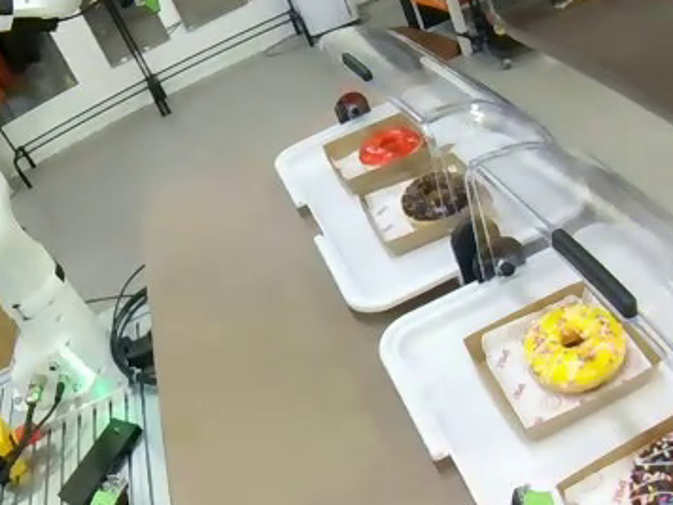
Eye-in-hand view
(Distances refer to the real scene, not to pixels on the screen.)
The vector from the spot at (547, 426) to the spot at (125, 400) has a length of 69.6 cm.
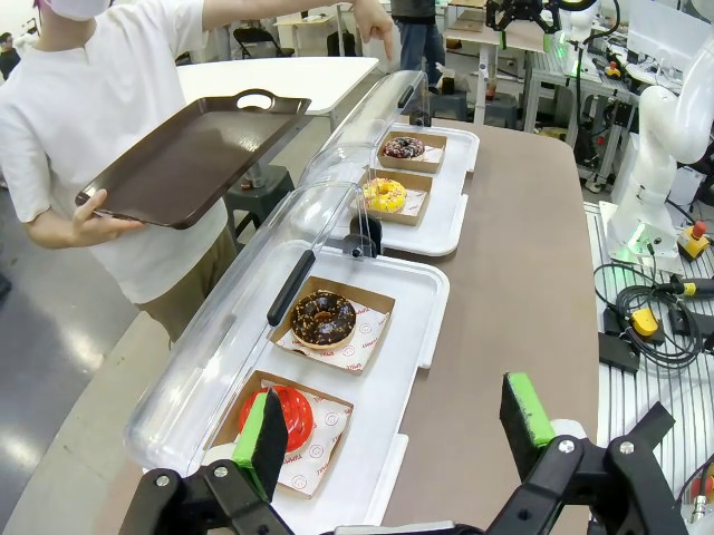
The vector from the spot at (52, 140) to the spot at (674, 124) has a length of 111.9 cm.
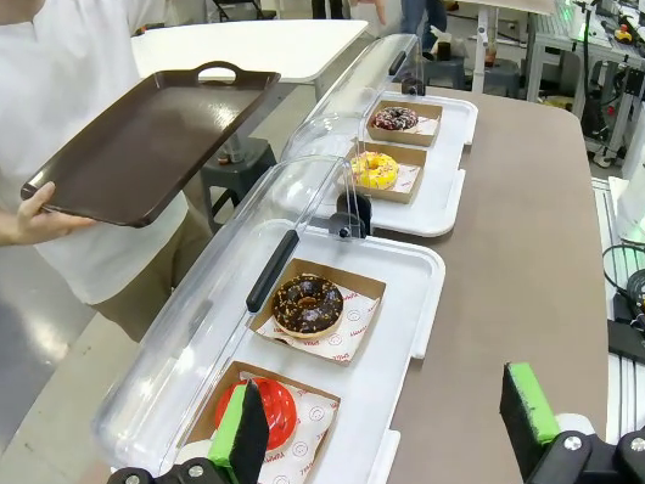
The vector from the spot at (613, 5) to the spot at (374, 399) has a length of 309.0 cm.
